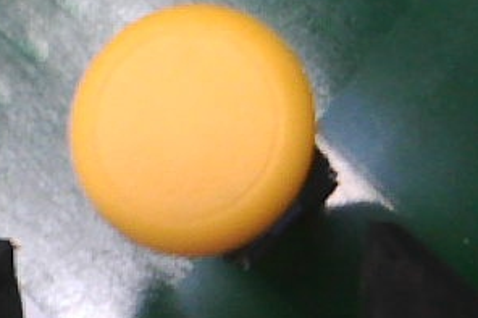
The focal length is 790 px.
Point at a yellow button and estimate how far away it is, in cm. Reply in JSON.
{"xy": [194, 107], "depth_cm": 12.5}
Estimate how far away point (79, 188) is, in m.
0.197
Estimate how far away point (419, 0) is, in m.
0.191
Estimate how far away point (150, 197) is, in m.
0.123
